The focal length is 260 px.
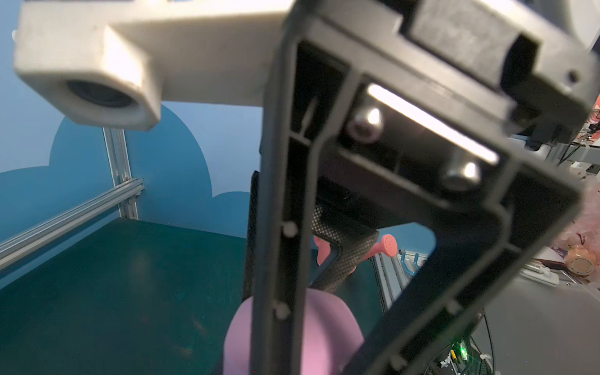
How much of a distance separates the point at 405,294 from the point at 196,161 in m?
0.665

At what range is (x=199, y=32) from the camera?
0.069 m

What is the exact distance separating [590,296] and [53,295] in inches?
45.64

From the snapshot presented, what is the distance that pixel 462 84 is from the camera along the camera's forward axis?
0.052m

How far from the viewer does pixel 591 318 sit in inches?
22.85

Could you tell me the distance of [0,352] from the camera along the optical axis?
339mm

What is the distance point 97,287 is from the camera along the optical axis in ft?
1.527

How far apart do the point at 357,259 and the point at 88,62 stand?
0.123 meters

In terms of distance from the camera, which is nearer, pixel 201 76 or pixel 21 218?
pixel 201 76

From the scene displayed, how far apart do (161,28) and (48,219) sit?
65.9cm

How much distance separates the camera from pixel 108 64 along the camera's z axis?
65 mm

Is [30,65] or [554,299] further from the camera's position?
[554,299]

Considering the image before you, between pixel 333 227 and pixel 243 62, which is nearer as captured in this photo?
pixel 243 62

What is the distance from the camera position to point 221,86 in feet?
0.286

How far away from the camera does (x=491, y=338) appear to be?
1.593 ft

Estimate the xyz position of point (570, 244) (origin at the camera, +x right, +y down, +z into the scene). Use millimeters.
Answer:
(786, 156, 791)

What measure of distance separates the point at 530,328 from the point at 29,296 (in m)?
0.940

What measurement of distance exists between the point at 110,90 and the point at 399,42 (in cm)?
7.7

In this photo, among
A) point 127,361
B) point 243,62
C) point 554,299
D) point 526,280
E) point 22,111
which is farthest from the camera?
point 526,280

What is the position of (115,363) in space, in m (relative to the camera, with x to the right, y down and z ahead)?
(-0.265, 0.236, 0.350)

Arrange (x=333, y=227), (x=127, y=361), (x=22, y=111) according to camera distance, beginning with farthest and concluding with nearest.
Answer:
1. (x=22, y=111)
2. (x=127, y=361)
3. (x=333, y=227)

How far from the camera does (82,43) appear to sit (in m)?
0.064

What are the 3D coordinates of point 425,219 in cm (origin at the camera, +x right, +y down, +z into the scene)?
(2.9, 0.7, 6.2)
